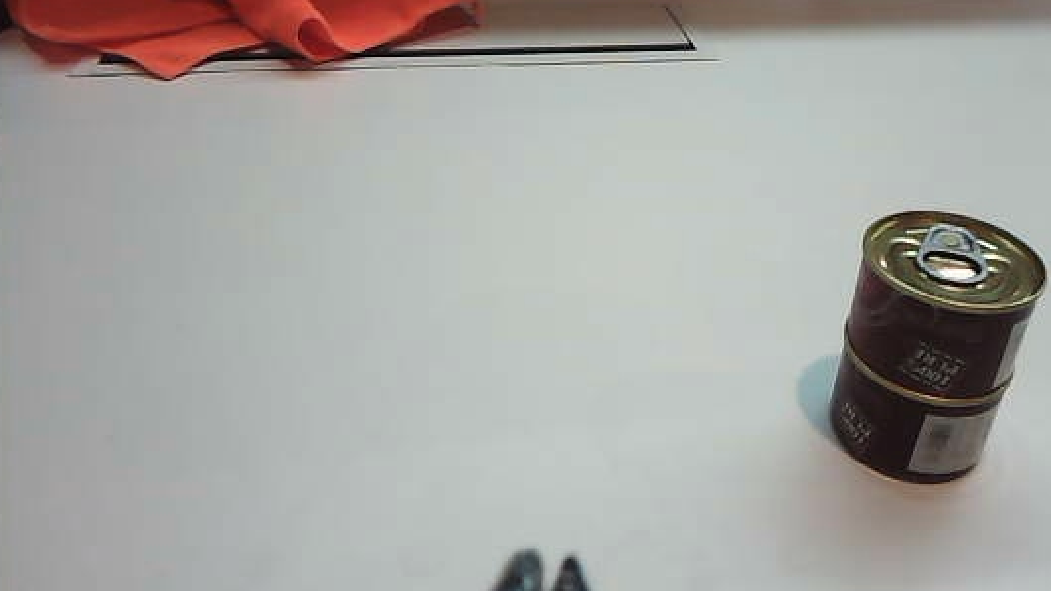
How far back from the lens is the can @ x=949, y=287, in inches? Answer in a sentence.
Seen from the camera, the can @ x=949, y=287 lies at a depth of 10.3in.
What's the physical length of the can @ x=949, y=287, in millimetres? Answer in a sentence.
At its longest, the can @ x=949, y=287 measures roughly 87mm.
